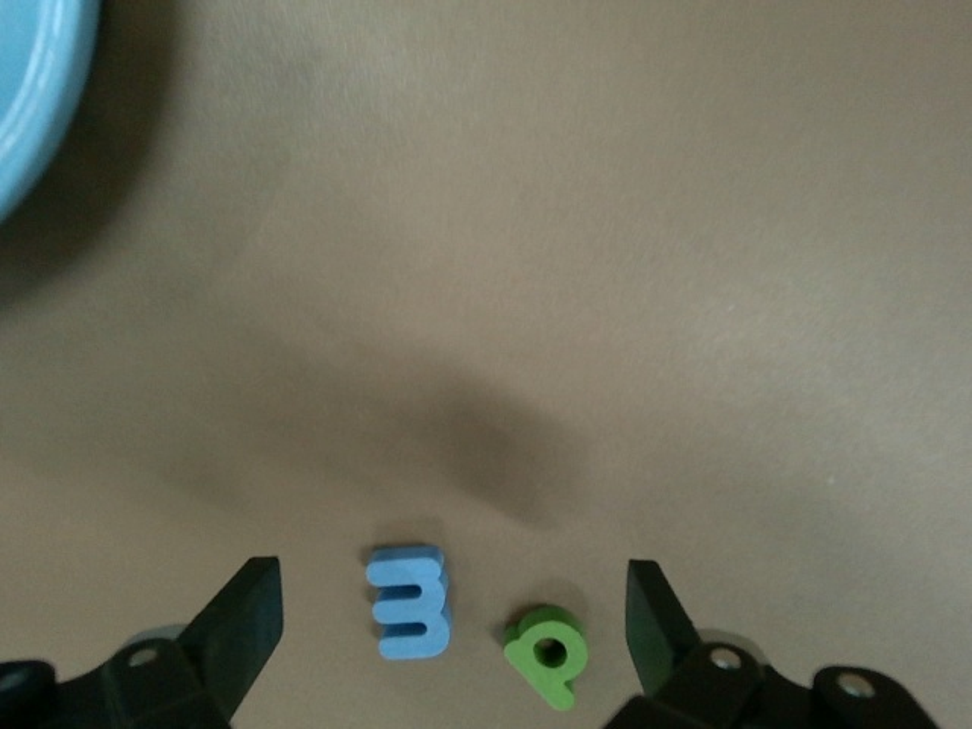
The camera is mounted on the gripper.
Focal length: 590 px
The round bright blue plastic plate near x=46, y=34: left or right of the hand?

left

In the wrist cam, what up/down offset separates the end effector's pointing axis from the round bright blue plastic plate near x=46, y=34 (cm)?

up by 14.1 cm

